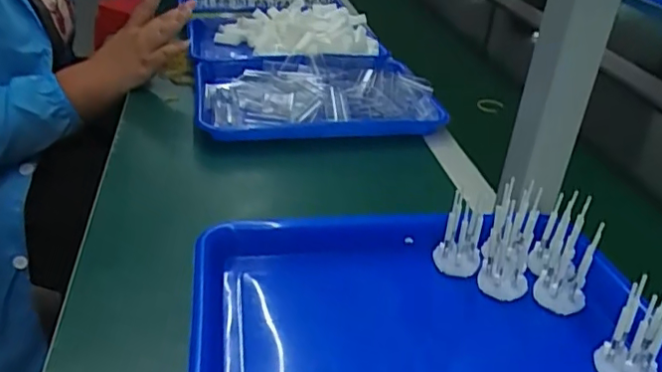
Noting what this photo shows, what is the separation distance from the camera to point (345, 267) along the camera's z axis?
52.3cm

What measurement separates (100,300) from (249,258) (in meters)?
0.150

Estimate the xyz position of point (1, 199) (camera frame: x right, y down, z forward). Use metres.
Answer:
(-0.479, 0.020, 0.846)

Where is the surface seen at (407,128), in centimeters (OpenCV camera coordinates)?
(10.4, -7.8, 79.5)

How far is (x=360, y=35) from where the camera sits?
3.468 feet

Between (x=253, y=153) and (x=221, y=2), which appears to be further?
(x=221, y=2)

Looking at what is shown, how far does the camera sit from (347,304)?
1.787 feet

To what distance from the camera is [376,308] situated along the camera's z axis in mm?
539

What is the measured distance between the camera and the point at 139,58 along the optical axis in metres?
0.878

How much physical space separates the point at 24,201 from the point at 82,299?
1.325ft

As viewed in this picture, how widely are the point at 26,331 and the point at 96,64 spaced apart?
450 millimetres

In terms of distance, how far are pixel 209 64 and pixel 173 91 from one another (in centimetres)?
7.0

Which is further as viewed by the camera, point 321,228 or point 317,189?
point 317,189

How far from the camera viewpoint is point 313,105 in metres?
0.815

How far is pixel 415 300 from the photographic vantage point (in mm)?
522

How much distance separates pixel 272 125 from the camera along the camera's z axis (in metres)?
0.785

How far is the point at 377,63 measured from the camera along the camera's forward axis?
3.099 feet

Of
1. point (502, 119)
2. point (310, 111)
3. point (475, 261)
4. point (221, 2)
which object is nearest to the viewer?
point (475, 261)

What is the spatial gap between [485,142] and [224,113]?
418mm

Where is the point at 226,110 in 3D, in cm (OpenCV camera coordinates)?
(-14.5, -10.4, 80.3)

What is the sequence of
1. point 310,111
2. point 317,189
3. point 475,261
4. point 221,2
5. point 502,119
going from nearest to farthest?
point 475,261
point 317,189
point 310,111
point 502,119
point 221,2

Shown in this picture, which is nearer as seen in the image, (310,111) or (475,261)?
(475,261)

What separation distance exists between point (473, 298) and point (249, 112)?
427mm
